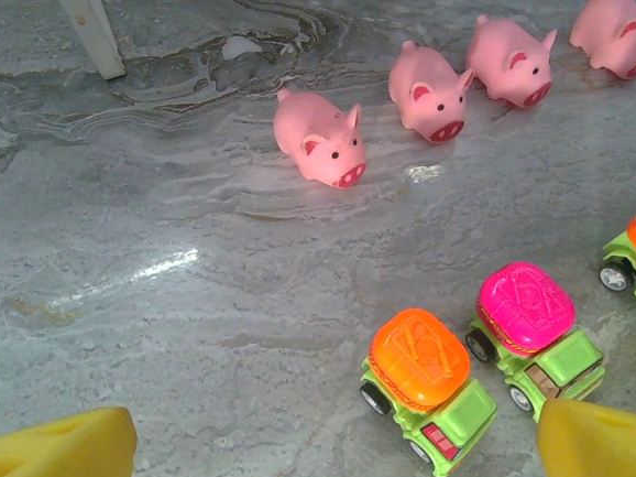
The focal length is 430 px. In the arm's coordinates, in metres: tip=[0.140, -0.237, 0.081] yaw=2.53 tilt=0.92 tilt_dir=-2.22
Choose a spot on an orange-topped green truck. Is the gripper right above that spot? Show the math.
Orange-topped green truck: at (415, 377)
Going straight down, the gripper lands at: (323, 450)
Offset right in the picture: about 0.026 m
Offset up in the picture: about 0.018 m
Picture right, in the arm's axes = (cos(yaw), sin(yaw)) = (cos(2.53), sin(2.53)) = (-0.819, 0.574)
Picture up, in the arm's axes = (-sin(yaw), cos(yaw)) = (-0.574, -0.819)
Move = offset right * picture right + offset up * picture up = 0.026 * (-0.819, 0.574) + 0.018 * (-0.574, -0.819) = (-0.032, 0.000) m
Target = tip + move = (0.140, -0.237) + (-0.032, 0.000) = (0.108, -0.237) m
Distance to move = sqrt((-0.032)^2 + 0.000^2) = 0.032 m
Lined up (within 0.02 m)? 0.032 >= 0.02, so no
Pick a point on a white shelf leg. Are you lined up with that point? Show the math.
White shelf leg: at (92, 19)
Going straight down, the gripper lands at: (323, 450)
Offset right in the picture: about -0.109 m
Offset up in the picture: about 0.179 m
Picture right, in the arm's axes = (cos(yaw), sin(yaw)) = (cos(2.53), sin(2.53)) = (-0.819, 0.574)
Picture up, in the arm's axes = (-sin(yaw), cos(yaw)) = (-0.574, -0.819)
Move = offset right * picture right + offset up * picture up = -0.109 * (-0.819, 0.574) + 0.179 * (-0.574, -0.819) = (-0.013, -0.209) m
Target = tip + move = (0.140, -0.237) + (-0.013, -0.209) = (0.127, -0.446) m
Distance to move = sqrt((-0.013)^2 + (-0.209)^2) = 0.209 m
Lined up (within 0.02 m)? 0.209 >= 0.02, so no
